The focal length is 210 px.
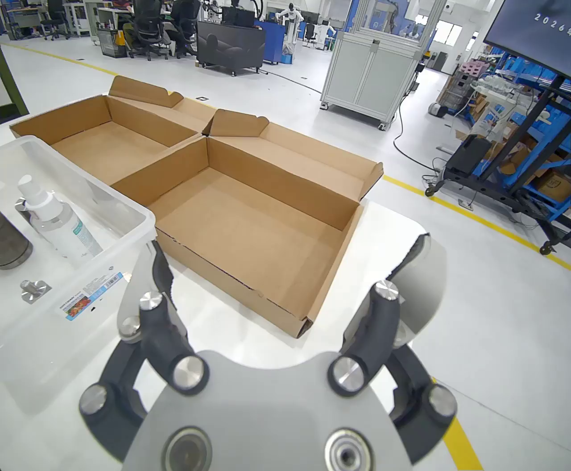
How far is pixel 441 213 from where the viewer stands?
4.984 feet

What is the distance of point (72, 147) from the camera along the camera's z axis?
443 mm

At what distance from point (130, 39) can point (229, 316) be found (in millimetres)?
4813

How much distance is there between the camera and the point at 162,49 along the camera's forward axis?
11.866ft

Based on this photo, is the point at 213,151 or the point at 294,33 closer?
the point at 213,151

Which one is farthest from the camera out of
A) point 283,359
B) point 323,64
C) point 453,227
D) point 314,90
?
point 323,64

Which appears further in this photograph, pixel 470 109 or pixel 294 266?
pixel 470 109

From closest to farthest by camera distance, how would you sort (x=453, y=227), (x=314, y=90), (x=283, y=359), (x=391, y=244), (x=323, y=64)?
1. (x=283, y=359)
2. (x=391, y=244)
3. (x=453, y=227)
4. (x=314, y=90)
5. (x=323, y=64)

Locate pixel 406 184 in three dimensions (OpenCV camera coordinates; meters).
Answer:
(1.070, -0.342, 1.723)

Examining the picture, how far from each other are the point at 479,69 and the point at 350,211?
4.711 m

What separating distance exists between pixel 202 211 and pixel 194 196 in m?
0.044

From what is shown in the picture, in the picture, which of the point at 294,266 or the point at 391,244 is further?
the point at 391,244

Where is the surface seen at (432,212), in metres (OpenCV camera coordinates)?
(1.135, -0.094, 1.512)

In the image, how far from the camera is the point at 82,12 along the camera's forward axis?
3596 millimetres

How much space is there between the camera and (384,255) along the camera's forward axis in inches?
14.51

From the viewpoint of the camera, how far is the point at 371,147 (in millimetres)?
2104

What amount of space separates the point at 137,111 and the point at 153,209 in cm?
27.5

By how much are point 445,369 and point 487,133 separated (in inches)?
78.82

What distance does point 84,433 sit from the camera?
0.565ft

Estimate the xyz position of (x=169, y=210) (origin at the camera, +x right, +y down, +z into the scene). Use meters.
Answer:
(-0.184, -0.027, 0.365)

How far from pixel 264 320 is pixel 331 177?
0.336 m

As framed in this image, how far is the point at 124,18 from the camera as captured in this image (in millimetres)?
3029

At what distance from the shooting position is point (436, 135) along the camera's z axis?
8.588 ft
